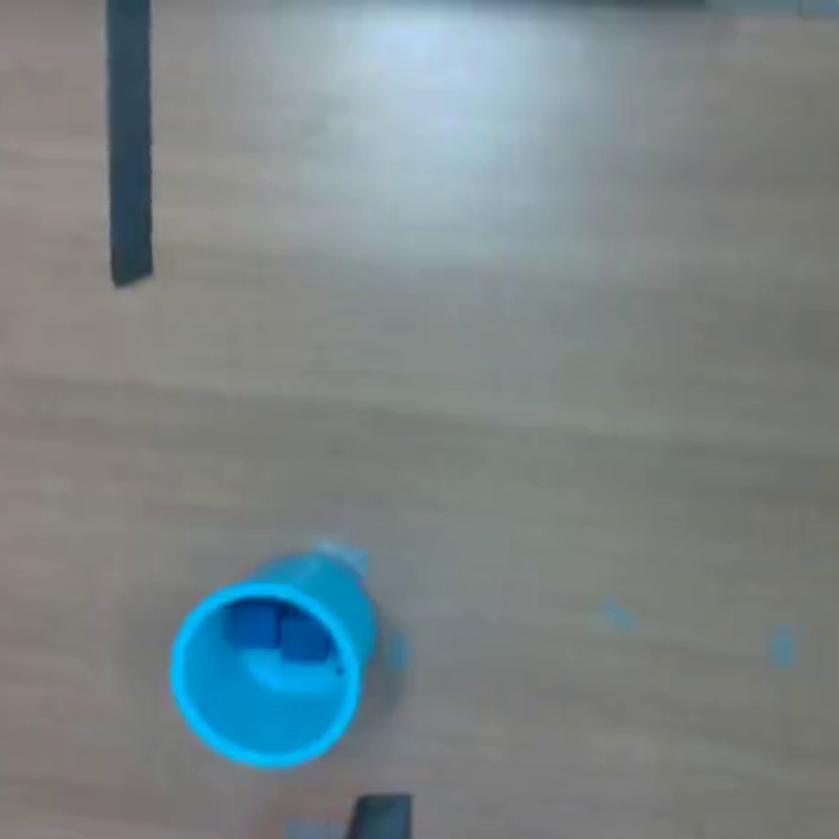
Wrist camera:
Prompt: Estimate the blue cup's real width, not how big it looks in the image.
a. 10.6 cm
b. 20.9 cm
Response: a

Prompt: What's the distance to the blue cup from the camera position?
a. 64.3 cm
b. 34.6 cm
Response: a

